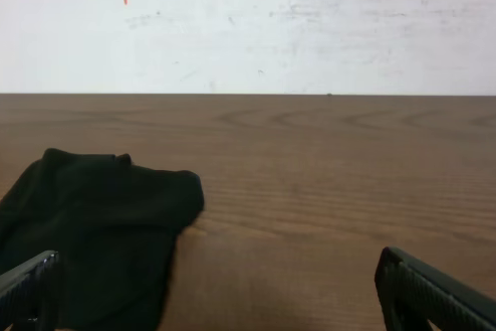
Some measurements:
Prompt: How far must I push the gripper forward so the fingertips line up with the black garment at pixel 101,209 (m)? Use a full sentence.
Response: In the gripper's forward direction, the gap from the tips to the black garment at pixel 101,209 measures 0.149 m.

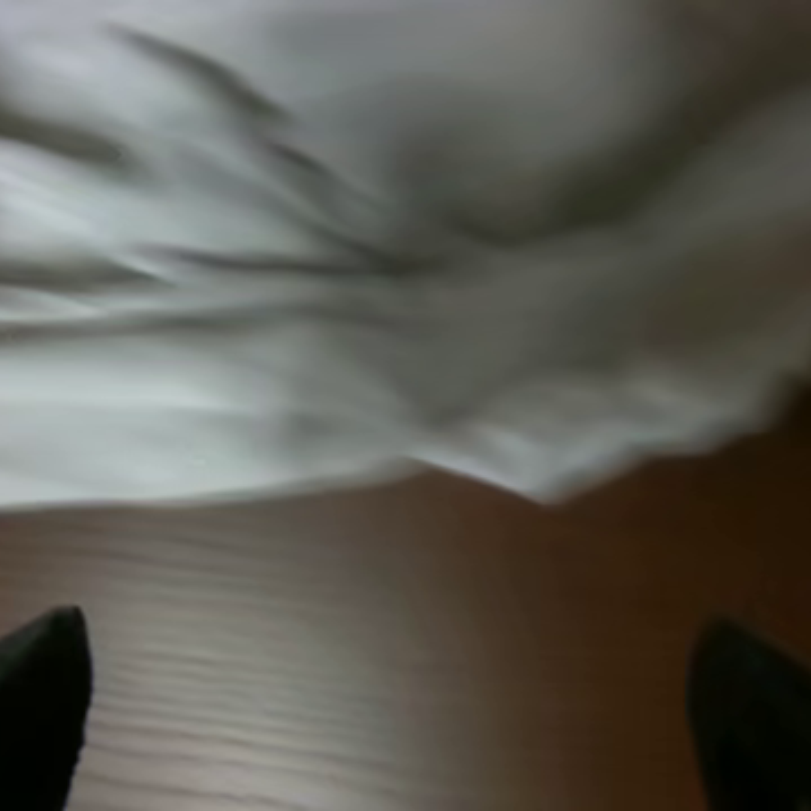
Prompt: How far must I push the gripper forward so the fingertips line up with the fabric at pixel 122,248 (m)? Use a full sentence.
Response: In the gripper's forward direction, the gap from the tips to the fabric at pixel 122,248 measures 0.099 m.

